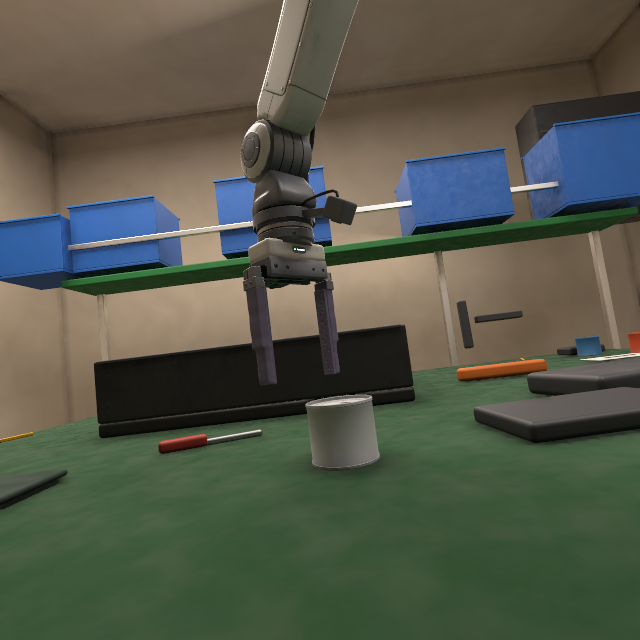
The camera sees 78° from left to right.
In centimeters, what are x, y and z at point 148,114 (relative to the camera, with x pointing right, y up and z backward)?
(-143.2, 171.6, -327.6)

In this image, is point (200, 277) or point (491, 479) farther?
point (200, 277)

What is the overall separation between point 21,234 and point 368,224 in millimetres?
2293

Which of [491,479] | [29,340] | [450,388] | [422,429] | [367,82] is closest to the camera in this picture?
[491,479]

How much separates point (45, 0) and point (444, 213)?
8.283 feet

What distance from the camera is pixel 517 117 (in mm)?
3238

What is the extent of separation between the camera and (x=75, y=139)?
3355 mm

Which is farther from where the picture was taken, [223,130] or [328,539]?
[223,130]

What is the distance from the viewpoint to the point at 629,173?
1940mm

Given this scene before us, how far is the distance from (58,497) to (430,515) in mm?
389

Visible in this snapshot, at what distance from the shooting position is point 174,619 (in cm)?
18.7

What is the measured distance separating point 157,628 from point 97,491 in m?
0.29

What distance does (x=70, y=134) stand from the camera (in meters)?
3.36

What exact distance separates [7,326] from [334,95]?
9.961 feet

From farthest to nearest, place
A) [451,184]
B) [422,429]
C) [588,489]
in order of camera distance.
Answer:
[451,184] > [422,429] > [588,489]

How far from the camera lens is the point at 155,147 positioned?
130.88 inches

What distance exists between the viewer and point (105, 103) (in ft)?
10.12

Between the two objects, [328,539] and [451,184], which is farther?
[451,184]

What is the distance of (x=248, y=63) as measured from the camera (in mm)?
2854

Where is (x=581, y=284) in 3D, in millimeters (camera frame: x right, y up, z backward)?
(2069, 281, -3103)

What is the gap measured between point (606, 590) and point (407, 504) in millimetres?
133

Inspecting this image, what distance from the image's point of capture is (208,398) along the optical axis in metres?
0.81

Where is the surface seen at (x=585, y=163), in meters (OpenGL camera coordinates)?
(1.321, 0.779, -1.951)
